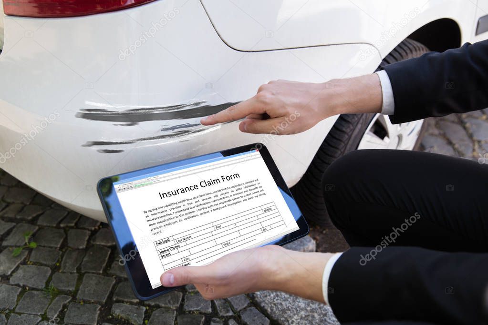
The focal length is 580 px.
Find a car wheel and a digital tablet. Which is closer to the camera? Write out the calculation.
Car wheel: pixel (357, 139), depth ~ 115.8 cm
Digital tablet: pixel (198, 212), depth ~ 88.6 cm
Depths: 88.6 < 115.8
Closer to the camera: digital tablet
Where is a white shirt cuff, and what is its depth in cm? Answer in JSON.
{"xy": [327, 275], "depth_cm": 73.7}
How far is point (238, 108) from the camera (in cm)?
89.6
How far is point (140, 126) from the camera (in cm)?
87.2
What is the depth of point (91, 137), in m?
0.86
